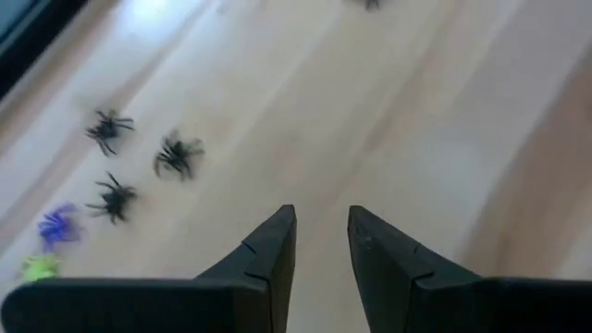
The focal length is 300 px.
Q1. What depth would a depth sensor at the camera report for the surface at (x=330, y=106)? [inches] Answer in a sentence.
A1. The camera is 7.3 inches from the surface at (x=330, y=106).

Q2. If I'm looking through this camera, how far away is the surface at (x=376, y=300)? [inches] Answer in a sentence.
A2. It's 3.1 inches away.

Q3. Has the surface at (x=354, y=70) got more than 10 inches of space between it and the camera?
A3. no

Q4. Which is closer to where the photo was taken from, the surface at (x=102, y=88) or the surface at (x=384, y=218)? Answer in a sentence.
A4. It looks like the surface at (x=384, y=218) is nearer.

Q5. How far apart are the surface at (x=384, y=218) and the surface at (x=415, y=78) in real space, point to point? [inches] Tell me briefly.
A5. Looks like 3.4 inches.

Q6. How far away does the surface at (x=415, y=78) sit from the point where this was shot? [inches] Answer in a sentence.
A6. That's 7.1 inches.

Q7. Would you say the surface at (x=235, y=69) sits under 4 inches away from the camera?
A7. no

